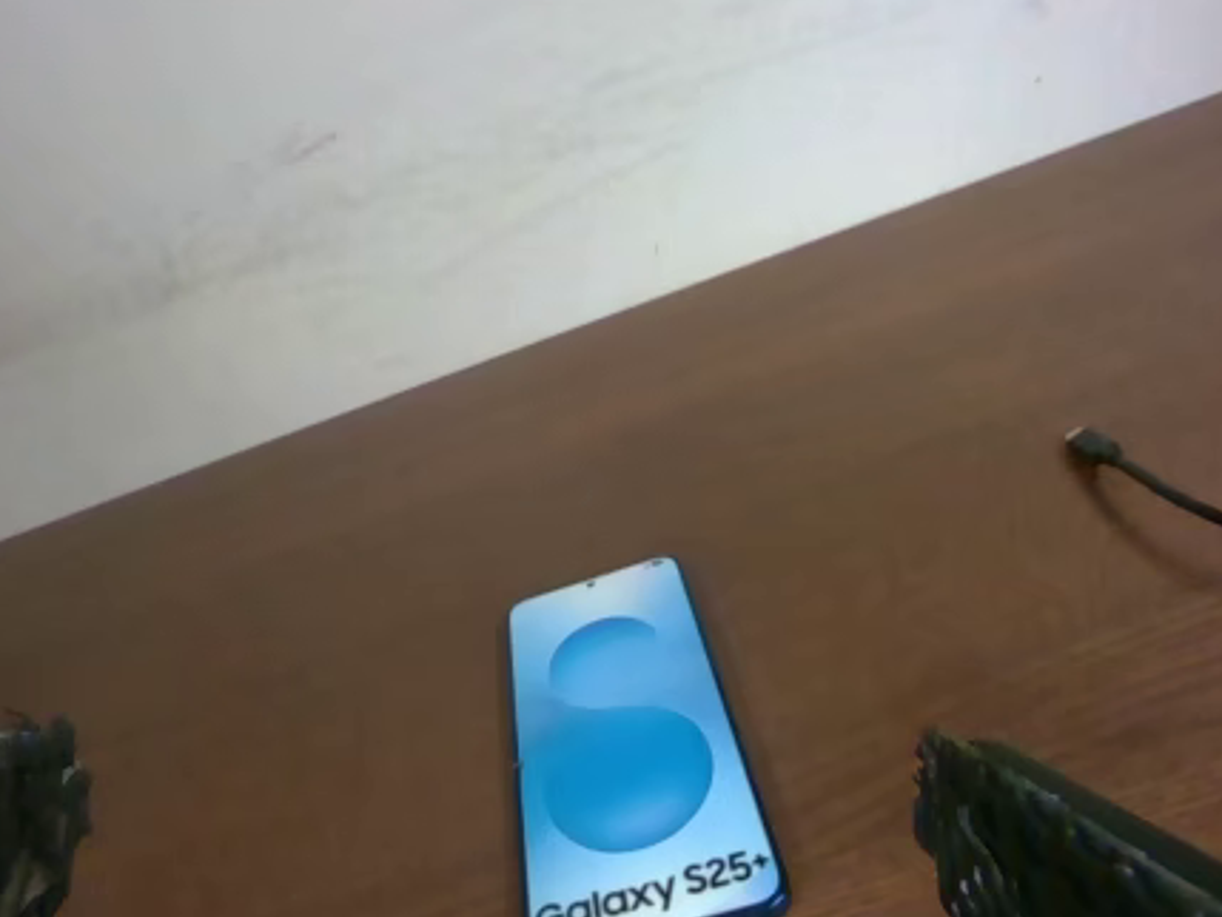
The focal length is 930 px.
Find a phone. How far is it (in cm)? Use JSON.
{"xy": [653, 867], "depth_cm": 26.7}
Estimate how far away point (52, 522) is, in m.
0.65
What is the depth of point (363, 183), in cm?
57.5
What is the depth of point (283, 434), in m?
0.65
